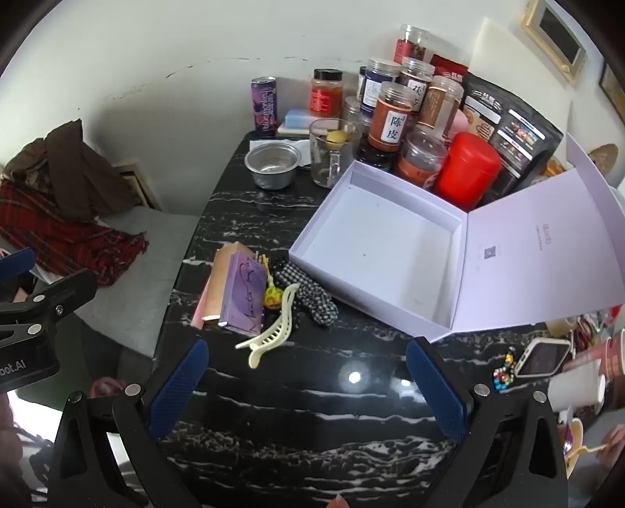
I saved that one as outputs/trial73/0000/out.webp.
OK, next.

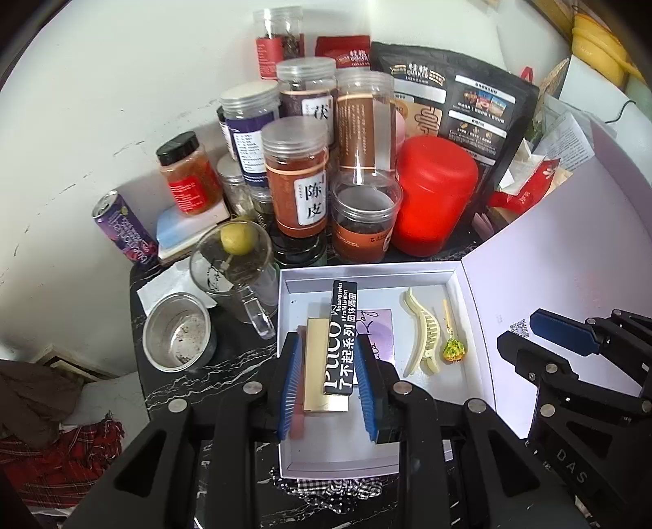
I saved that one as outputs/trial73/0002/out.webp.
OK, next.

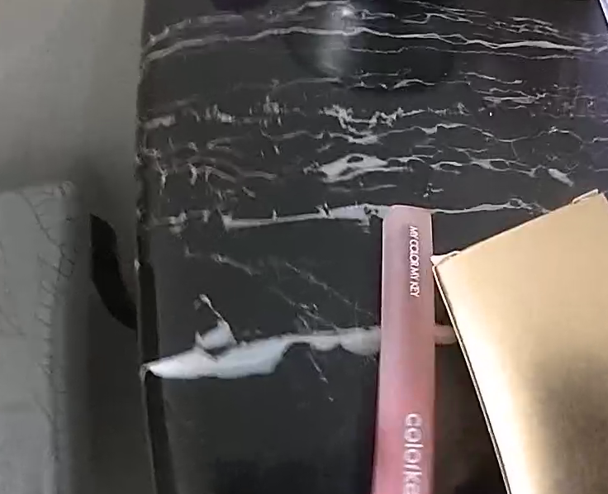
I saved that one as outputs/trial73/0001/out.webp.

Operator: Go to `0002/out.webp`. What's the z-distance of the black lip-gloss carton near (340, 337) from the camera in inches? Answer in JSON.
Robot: {"result_in": 9.2}
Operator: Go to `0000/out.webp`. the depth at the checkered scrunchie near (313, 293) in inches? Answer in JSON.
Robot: {"result_in": 11.5}
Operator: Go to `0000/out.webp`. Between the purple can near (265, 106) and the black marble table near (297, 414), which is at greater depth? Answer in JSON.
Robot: {"result": "purple can"}
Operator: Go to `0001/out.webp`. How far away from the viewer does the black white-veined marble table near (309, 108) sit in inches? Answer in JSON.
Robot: {"result_in": 6.9}
